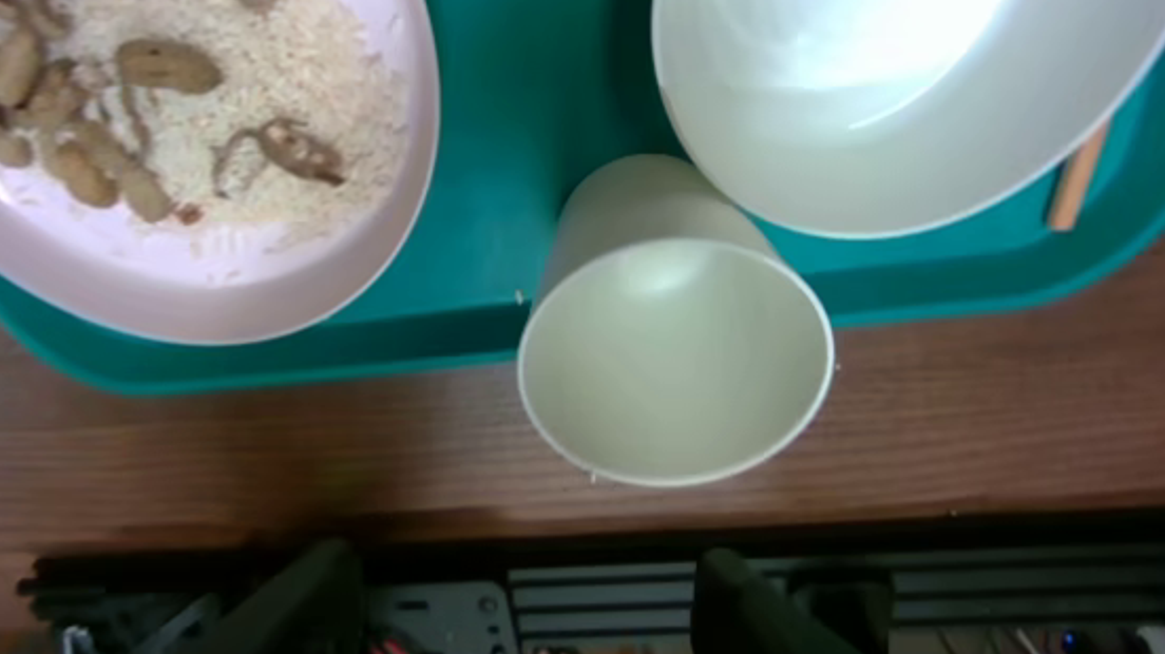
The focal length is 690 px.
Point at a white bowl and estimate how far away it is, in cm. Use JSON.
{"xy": [887, 79], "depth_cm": 20.8}
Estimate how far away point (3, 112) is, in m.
0.213
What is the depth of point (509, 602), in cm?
32.4
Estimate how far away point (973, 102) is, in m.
0.195
